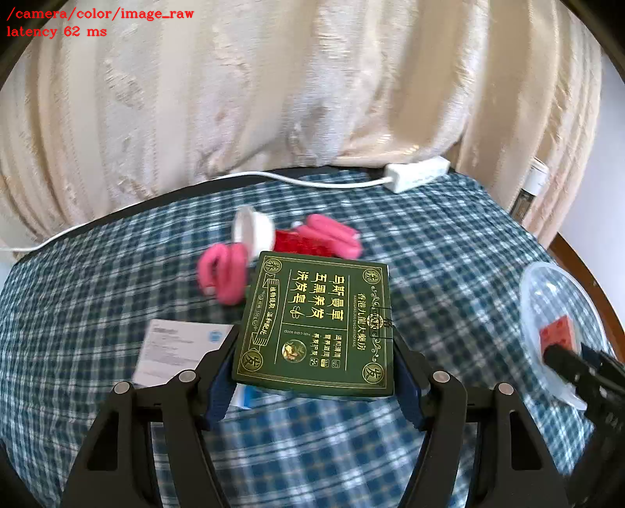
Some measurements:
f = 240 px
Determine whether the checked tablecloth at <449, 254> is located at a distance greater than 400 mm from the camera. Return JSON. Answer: {"estimate": false}
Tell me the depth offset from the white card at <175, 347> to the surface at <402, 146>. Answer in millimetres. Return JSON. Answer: {"estimate_mm": 202}
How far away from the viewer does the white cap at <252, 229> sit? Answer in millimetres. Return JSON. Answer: {"estimate_mm": 231}
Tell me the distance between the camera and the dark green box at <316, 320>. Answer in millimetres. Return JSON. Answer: {"estimate_mm": 99}
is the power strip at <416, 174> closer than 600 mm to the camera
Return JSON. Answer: {"estimate": true}
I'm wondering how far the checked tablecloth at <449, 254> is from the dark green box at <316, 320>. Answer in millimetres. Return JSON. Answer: {"estimate_mm": 257}
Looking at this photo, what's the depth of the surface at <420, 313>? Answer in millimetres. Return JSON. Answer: {"estimate_mm": 221}
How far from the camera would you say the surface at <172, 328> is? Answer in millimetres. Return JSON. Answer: {"estimate_mm": 172}
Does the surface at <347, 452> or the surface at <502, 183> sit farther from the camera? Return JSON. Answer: {"estimate": "surface at <502, 183>"}
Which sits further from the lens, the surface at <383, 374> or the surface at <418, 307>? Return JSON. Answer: {"estimate": "surface at <418, 307>"}
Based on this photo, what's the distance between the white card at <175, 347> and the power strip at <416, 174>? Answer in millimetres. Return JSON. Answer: {"estimate_mm": 429}
